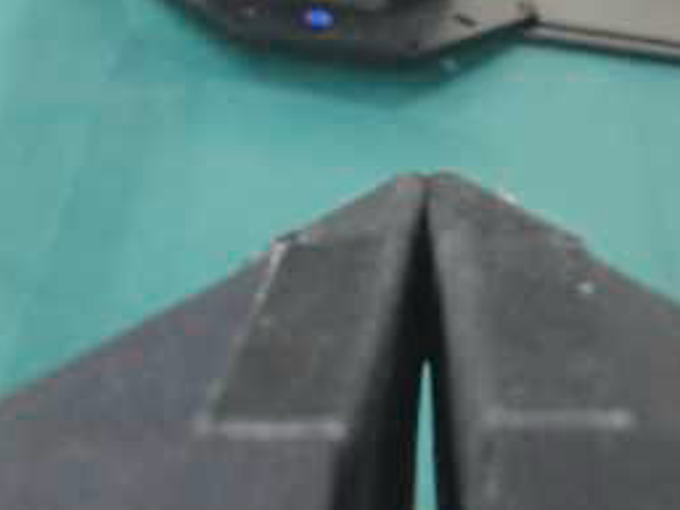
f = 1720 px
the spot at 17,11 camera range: 28.4 inches
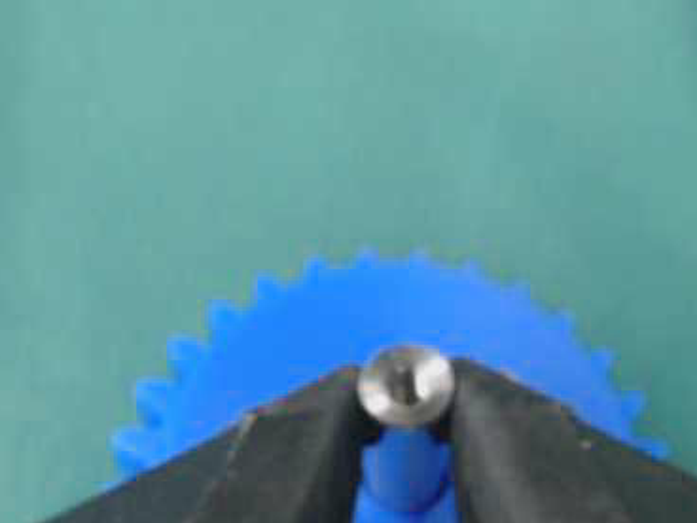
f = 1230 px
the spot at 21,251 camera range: 9.0 inches
